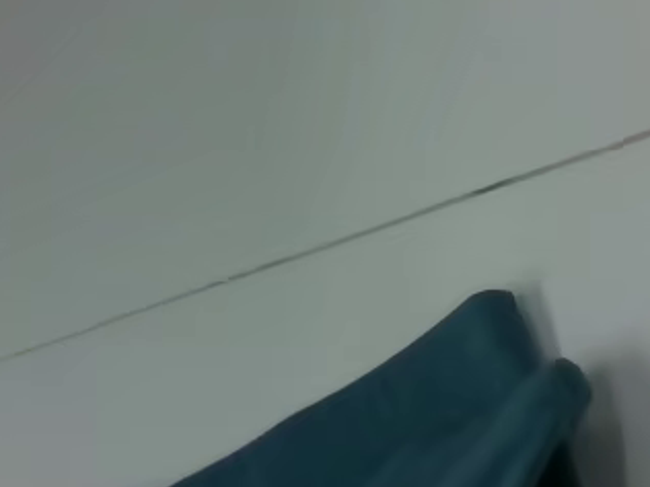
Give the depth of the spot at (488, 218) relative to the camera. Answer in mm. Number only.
463

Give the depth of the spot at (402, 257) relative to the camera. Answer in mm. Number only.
484

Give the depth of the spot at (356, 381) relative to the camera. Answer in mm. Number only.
471

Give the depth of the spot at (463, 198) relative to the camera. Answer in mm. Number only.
478

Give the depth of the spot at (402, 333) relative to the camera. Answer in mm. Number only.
469

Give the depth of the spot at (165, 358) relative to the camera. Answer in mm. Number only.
558

